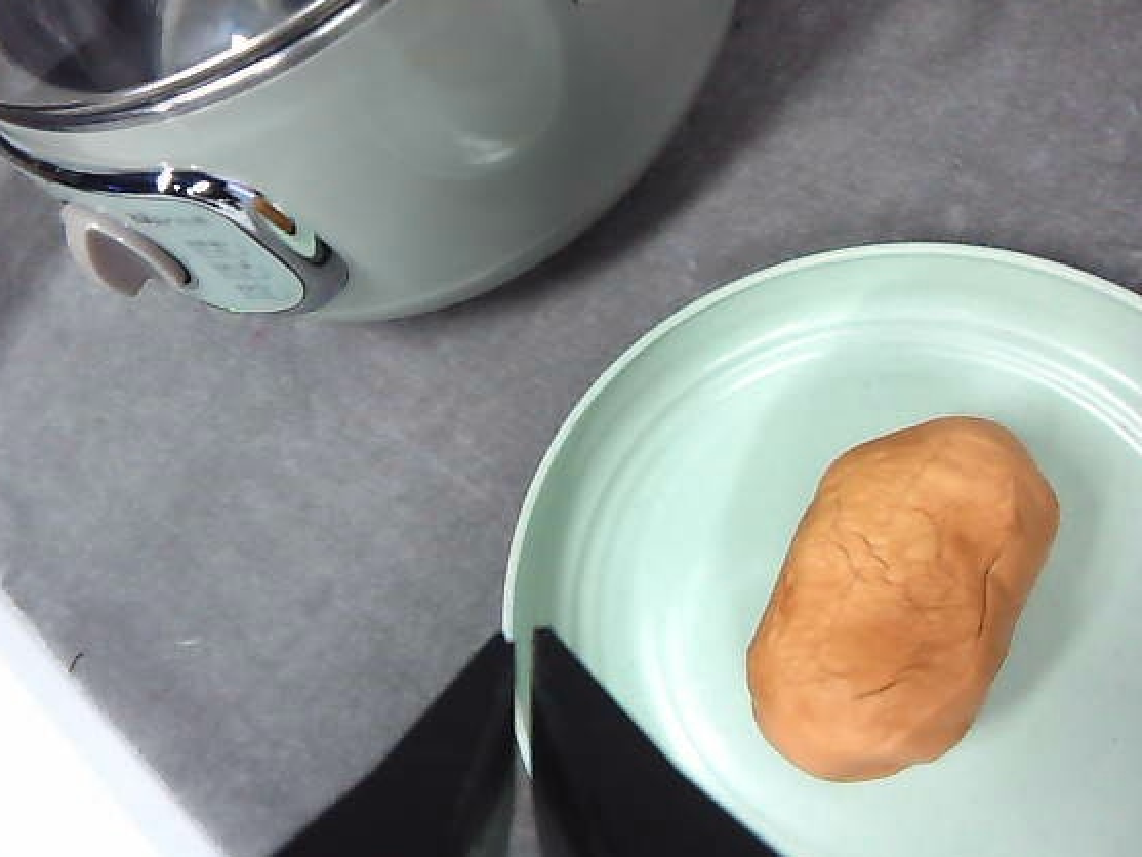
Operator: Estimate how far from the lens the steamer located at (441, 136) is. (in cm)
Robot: 23.7 centimetres.
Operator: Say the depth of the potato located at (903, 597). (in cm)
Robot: 19.8 centimetres.
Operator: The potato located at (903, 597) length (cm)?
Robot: 8.8 centimetres.
